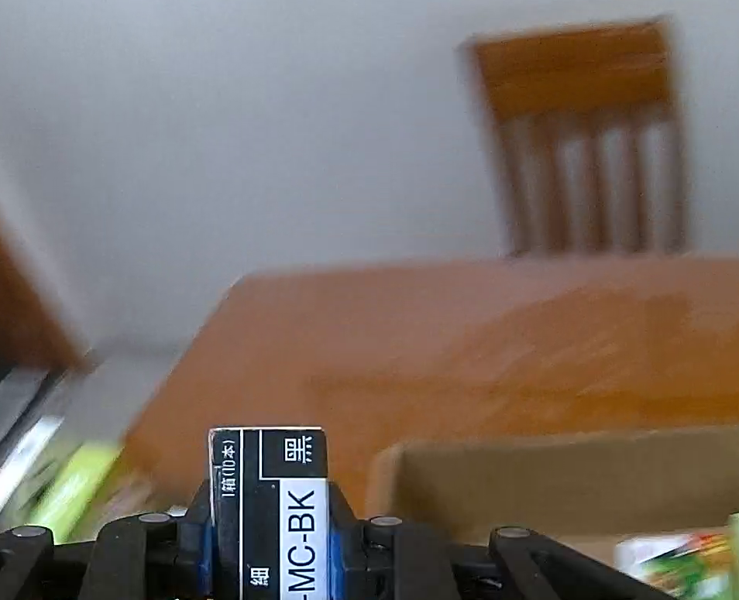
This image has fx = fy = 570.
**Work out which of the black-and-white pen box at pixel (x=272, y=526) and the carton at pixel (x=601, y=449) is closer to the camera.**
black-and-white pen box

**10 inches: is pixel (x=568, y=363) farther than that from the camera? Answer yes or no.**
Yes

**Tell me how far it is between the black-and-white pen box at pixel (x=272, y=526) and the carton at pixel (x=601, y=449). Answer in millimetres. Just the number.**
217

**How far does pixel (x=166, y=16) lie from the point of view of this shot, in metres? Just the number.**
1.087

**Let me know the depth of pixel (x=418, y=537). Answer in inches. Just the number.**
3.6

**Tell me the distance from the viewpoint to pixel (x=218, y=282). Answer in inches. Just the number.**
61.5

